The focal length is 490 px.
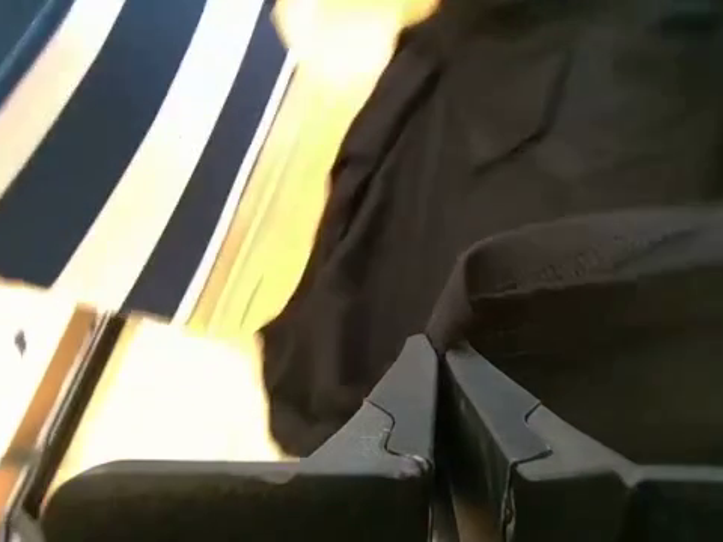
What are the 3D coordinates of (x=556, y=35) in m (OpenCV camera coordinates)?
(0.159, -0.193, 0.393)

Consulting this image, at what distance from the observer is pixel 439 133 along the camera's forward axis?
41.6 cm

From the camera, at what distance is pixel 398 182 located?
0.418m

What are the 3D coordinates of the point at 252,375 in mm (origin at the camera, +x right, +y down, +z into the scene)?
(-94, 90, 421)

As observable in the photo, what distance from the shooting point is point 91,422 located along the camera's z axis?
0.517 meters

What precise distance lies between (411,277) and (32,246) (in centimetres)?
27.3

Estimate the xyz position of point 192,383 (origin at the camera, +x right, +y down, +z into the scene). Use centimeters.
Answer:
(-15.8, 10.5, 45.8)

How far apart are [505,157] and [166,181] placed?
11.30 inches

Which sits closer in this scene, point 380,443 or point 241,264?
point 380,443

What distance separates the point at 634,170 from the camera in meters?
0.311

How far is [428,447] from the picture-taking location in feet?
0.201

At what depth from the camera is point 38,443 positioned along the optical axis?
534mm

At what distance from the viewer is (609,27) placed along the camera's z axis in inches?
14.49

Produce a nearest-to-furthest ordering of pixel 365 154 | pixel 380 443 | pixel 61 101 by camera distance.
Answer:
pixel 380 443
pixel 61 101
pixel 365 154

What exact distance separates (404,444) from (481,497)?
0.060 ft

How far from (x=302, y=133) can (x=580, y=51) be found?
0.904 feet

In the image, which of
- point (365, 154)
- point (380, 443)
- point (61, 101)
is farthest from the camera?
point (365, 154)

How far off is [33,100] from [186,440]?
291 millimetres

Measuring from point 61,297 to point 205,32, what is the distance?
253 mm

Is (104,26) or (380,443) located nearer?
(380,443)

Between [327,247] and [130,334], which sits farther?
[130,334]

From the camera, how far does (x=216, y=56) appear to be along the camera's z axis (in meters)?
0.447

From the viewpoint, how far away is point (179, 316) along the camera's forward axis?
0.490 m
